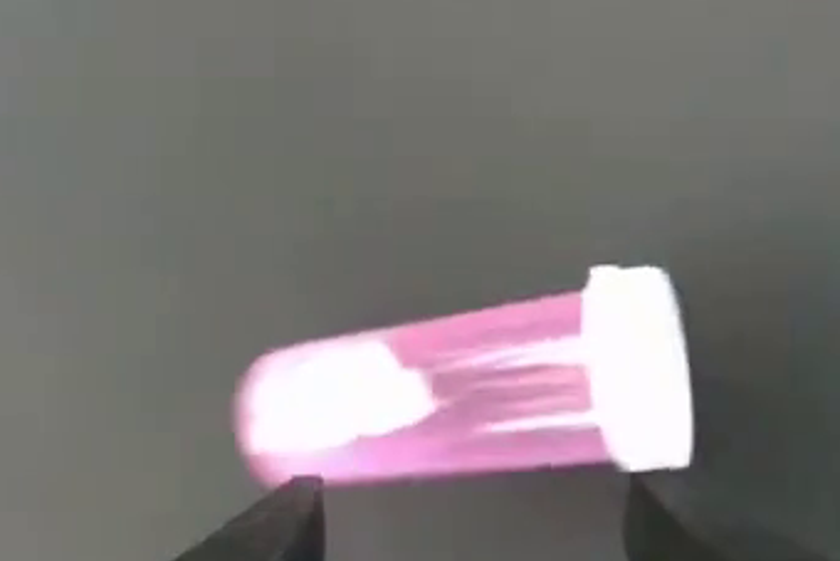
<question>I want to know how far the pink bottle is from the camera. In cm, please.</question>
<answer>10 cm</answer>
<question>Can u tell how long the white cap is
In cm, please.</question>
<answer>3 cm</answer>
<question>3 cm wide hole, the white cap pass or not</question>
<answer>yes</answer>
